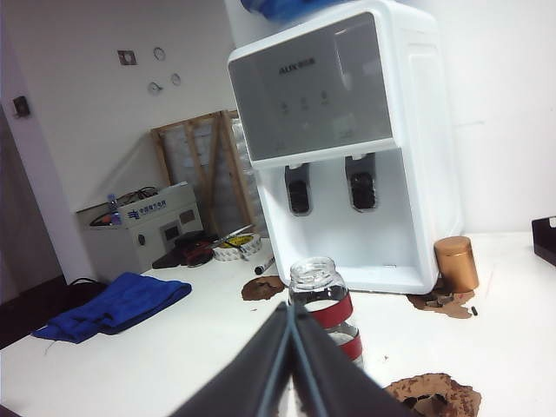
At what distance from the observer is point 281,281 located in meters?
0.712

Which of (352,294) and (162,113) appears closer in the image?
(352,294)

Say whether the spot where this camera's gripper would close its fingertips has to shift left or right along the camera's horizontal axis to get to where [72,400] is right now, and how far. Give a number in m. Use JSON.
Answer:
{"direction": "left", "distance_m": 0.260}

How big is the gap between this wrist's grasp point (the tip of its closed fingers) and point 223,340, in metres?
0.492

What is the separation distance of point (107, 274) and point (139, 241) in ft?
1.059

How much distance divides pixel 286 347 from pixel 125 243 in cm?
217.6

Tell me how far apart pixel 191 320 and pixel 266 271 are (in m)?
0.184

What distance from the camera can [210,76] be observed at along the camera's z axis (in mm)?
2993

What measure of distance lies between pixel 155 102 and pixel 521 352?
2748 mm

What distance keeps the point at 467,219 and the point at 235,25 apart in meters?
0.582

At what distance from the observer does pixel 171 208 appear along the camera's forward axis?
7.795ft

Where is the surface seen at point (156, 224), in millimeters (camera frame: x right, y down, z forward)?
(-720, 96, 2260)

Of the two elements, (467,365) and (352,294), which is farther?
(352,294)

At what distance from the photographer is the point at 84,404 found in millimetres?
492

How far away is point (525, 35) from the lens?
59.6 cm

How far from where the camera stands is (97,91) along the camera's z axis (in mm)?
2364

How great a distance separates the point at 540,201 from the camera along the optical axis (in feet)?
2.138

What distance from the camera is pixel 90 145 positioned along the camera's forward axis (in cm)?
231.2

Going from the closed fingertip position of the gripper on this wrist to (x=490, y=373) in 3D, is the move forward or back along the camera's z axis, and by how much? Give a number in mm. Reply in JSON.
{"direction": "forward", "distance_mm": 292}

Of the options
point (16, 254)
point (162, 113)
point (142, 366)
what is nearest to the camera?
point (142, 366)

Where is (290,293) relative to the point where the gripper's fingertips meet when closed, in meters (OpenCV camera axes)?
(0.017, 0.050, 0.305)

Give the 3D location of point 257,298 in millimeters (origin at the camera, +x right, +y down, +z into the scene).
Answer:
(-43, 152, 664)

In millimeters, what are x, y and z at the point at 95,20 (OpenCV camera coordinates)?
(-1120, -1117, 2366)

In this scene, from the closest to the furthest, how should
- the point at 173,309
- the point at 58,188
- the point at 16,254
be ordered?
the point at 173,309 < the point at 58,188 < the point at 16,254

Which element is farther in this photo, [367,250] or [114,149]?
[114,149]

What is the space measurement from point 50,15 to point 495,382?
2.572 meters

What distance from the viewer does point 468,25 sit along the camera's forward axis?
62.6 centimetres
